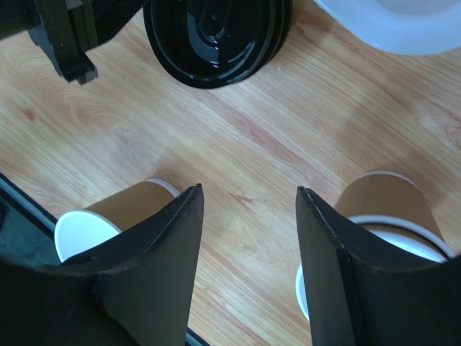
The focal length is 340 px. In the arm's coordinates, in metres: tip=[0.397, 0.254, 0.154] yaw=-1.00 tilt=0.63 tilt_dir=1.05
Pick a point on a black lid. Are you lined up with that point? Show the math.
Black lid: pixel (218, 18)
Spot straight below the gripper: (305, 121)
Offset right in the image: about -0.057 m
Offset up in the image: about 0.076 m
Image right, in the arm's axes = (cos(yaw), sin(yaw)) = (cos(-1.00), sin(-1.00)) = (0.540, -0.841)
Image up, in the arm's axes = (-sin(yaw), cos(yaw)) = (0.841, 0.540)
Move = offset right * image right + offset up * image up = -0.057 * (0.540, -0.841) + 0.076 * (0.841, 0.540) = (0.033, 0.089) m
Goal = tip + move = (0.397, 0.254) + (0.033, 0.089) = (0.430, 0.343) m
Distance to move = sqrt(0.033^2 + 0.089^2) = 0.095 m
Lined up (within 0.02 m)? 0.095 >= 0.02, so no
